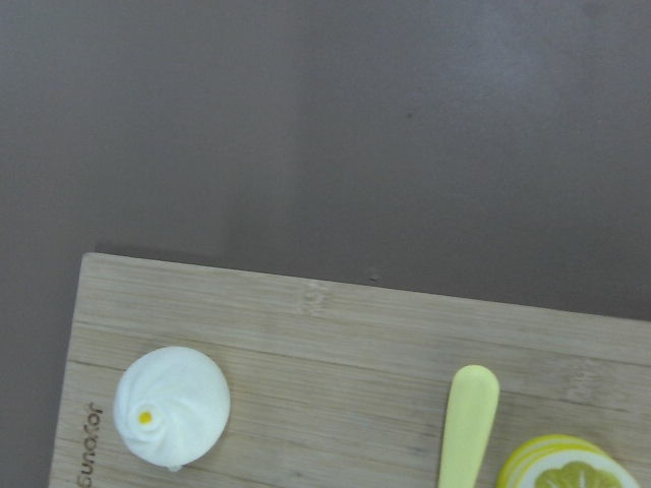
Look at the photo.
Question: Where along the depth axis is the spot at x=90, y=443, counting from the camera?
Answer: 268 mm

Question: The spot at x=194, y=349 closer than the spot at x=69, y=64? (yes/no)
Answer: yes

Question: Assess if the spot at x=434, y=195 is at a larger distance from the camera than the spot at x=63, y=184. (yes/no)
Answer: no

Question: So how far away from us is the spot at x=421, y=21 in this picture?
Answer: 271 mm

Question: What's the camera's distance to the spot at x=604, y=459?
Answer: 205 mm

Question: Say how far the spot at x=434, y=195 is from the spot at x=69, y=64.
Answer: 254 mm

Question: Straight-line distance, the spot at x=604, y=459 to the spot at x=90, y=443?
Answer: 265 mm

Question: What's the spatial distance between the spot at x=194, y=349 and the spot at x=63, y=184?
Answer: 145 mm

